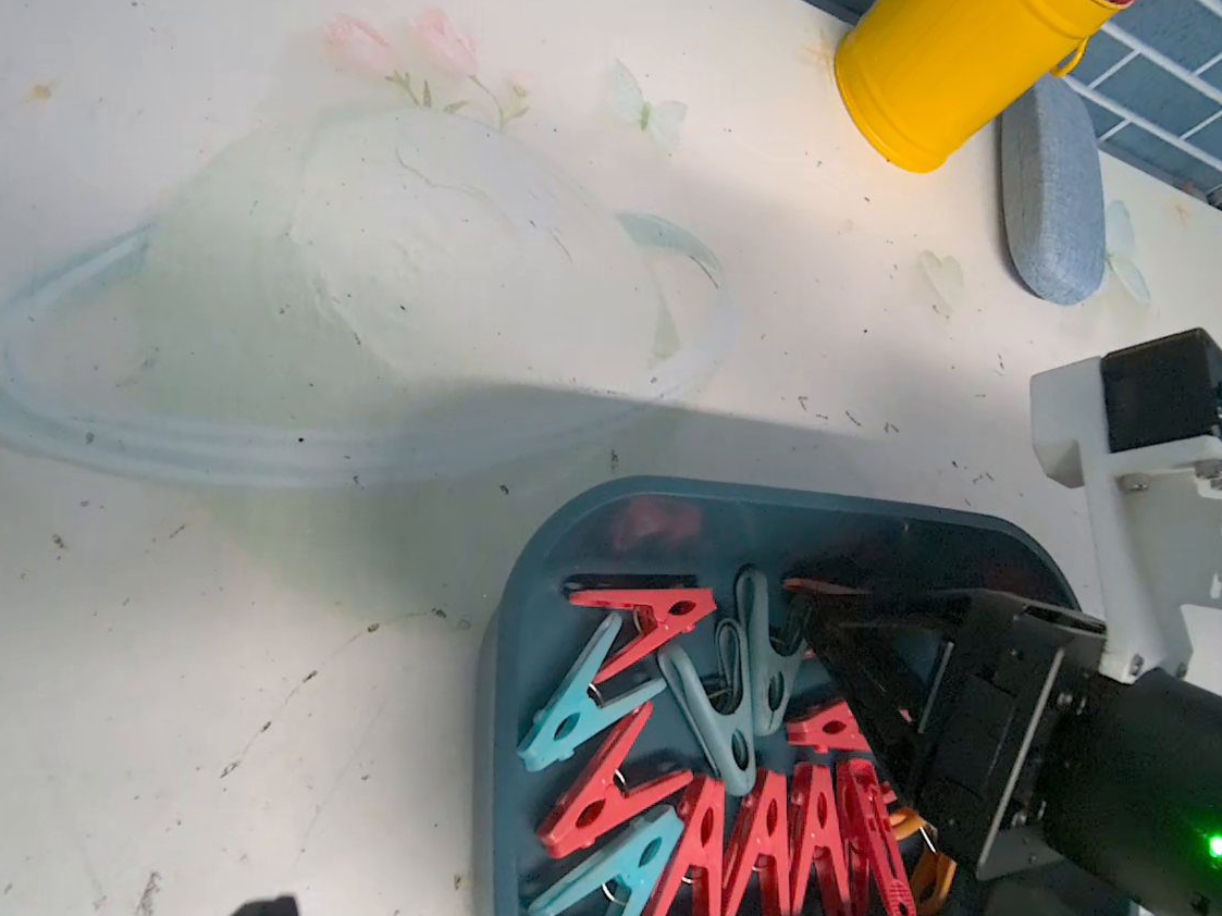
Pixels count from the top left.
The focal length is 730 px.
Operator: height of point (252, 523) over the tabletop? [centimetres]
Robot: Its height is 0.0 cm.
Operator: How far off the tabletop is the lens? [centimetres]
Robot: The camera is at 24.8 cm.
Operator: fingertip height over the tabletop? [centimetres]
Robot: The drop is 15.4 cm.
